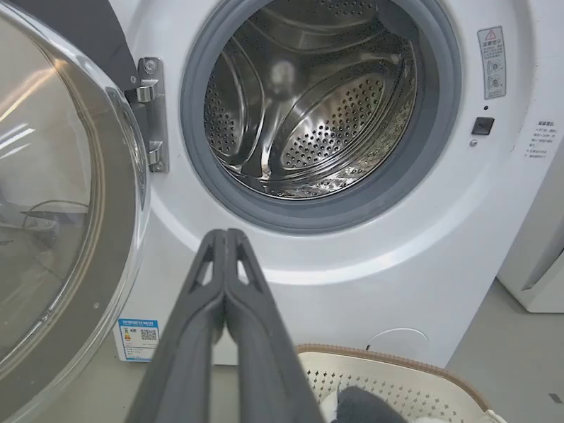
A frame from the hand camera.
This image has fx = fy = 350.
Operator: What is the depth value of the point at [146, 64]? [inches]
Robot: 15.0 in
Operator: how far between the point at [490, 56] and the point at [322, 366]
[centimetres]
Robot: 46.9 cm
